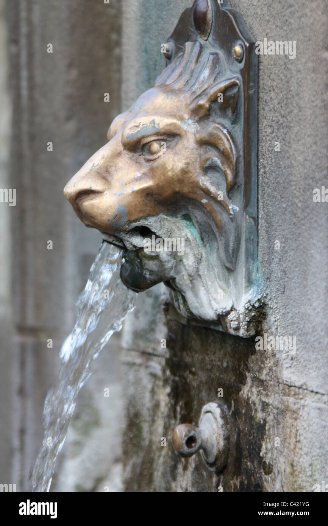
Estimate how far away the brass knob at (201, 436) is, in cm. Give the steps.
Edge pixels: (214, 402), (214, 472)
Actual size ~ 6.0 cm
Apparent size = 472 - 402 = 70 px
Focal length ~ 1640 px
Distance from the camera = focal length * actual size / apparent size = 1640 * 6.0 / 70 = 140.6 cm
